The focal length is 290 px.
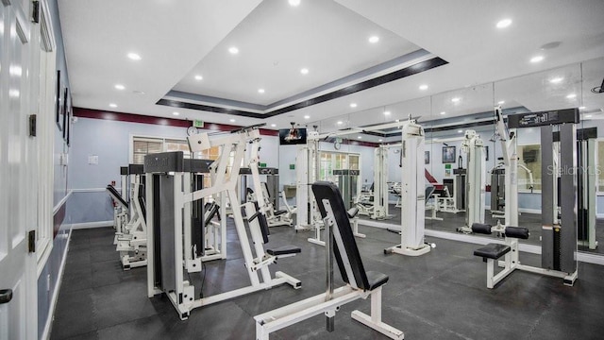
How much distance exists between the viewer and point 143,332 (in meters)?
2.35

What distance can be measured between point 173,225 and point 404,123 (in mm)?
3524

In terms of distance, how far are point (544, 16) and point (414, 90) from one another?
2.48m

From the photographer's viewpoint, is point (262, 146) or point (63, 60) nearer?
point (63, 60)

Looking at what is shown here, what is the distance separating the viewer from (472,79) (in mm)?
4793

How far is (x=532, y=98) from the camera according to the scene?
5.57 metres

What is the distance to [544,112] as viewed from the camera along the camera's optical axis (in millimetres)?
3586

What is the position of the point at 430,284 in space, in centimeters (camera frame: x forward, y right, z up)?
(337, 150, -134)

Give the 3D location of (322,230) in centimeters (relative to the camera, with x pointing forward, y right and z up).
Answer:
(638, 45, -134)

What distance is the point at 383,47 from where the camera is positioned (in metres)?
4.23

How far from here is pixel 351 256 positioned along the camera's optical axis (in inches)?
81.4

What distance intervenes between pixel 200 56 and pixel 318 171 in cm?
318

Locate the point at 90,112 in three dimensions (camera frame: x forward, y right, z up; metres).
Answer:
(6.89, -5.06, 1.36)

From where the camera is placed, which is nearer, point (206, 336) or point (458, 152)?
point (206, 336)

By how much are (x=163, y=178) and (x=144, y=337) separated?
139cm

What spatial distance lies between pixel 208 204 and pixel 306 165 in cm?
221

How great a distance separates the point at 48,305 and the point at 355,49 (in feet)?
14.7

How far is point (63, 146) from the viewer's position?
371cm

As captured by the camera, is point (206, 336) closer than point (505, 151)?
Yes

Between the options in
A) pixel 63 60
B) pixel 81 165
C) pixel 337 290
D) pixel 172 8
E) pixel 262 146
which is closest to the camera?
pixel 337 290

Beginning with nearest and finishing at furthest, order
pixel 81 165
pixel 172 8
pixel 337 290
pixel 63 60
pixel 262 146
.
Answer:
pixel 337 290, pixel 172 8, pixel 63 60, pixel 81 165, pixel 262 146

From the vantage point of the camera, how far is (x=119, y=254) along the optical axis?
460cm

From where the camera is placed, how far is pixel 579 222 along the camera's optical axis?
4.57 metres
